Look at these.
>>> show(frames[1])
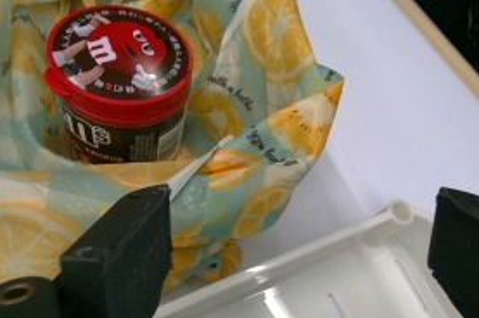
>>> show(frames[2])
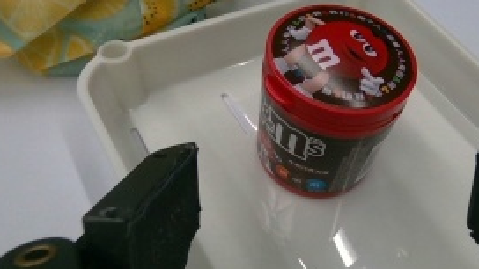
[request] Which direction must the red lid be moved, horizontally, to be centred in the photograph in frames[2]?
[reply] Left
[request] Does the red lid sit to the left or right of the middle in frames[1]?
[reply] Left
